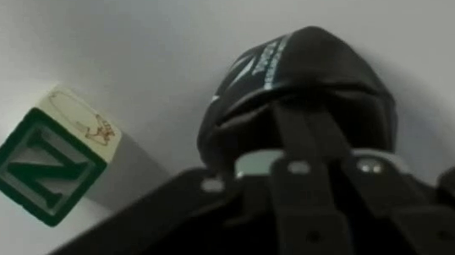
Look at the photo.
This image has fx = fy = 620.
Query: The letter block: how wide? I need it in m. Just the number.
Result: 0.029
